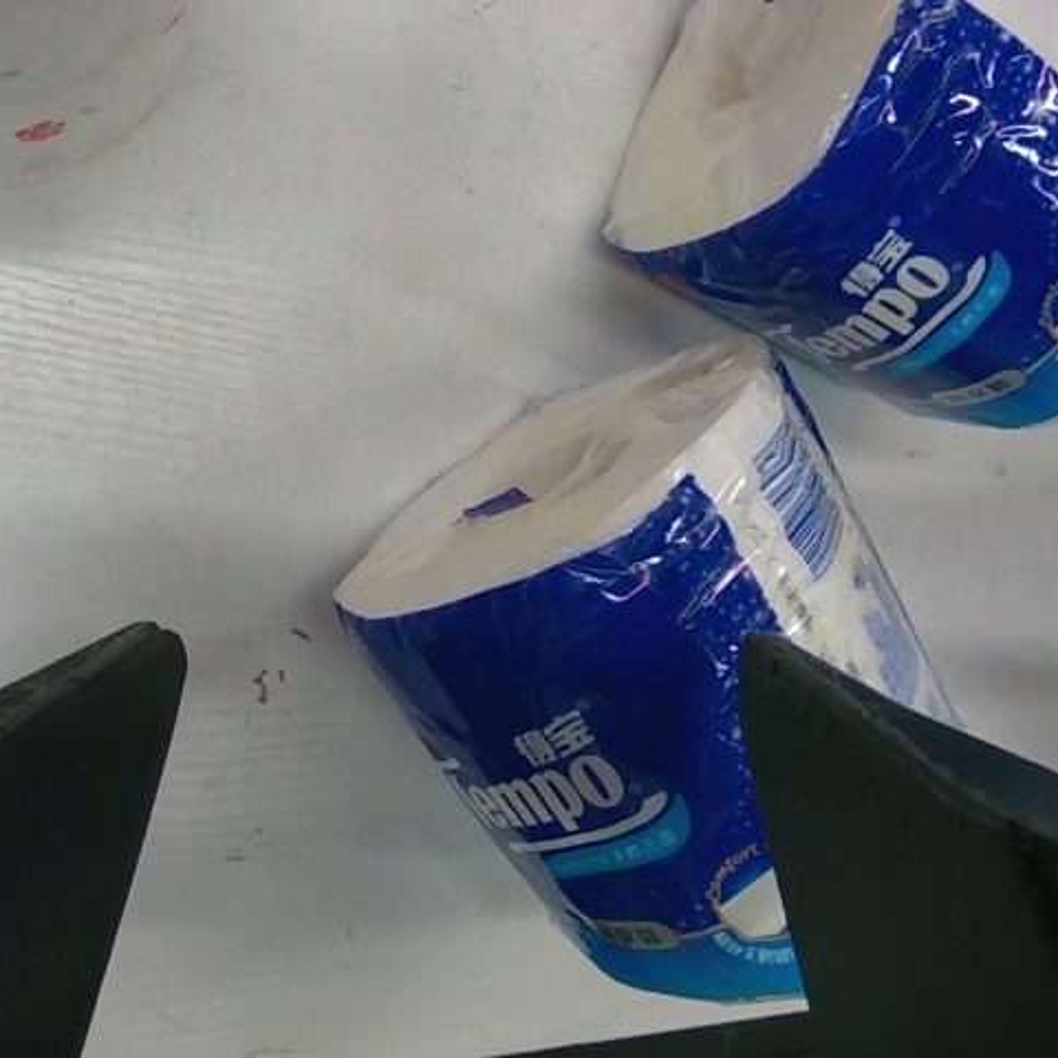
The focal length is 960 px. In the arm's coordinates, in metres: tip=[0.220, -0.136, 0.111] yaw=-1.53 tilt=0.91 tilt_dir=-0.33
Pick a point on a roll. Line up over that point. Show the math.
Roll: at (935, 181)
Going straight down, the gripper lands at: (380, 619)
Error right in the picture ≈ 0.108 m
Error up in the picture ≈ 0.088 m
Picture right, in the arm's axes = (cos(yaw), sin(yaw)) = (cos(-1.53), sin(-1.53)) = (0.041, -0.999)
Picture up, in the arm's axes = (-sin(yaw), cos(yaw)) = (0.999, 0.041)
Move = error right × picture right + error up × picture up = 0.108 × (0.041, -0.999) + 0.088 × (0.999, 0.041) = (0.092, -0.104) m
Target = tip + move = (0.220, -0.136) + (0.092, -0.104) = (0.312, -0.240) m
Length of the move = √(0.092² + (-0.104)²) = 0.139 m
Lined up before the move (within 0.02 m)? 0.139 ≥ 0.02, so no
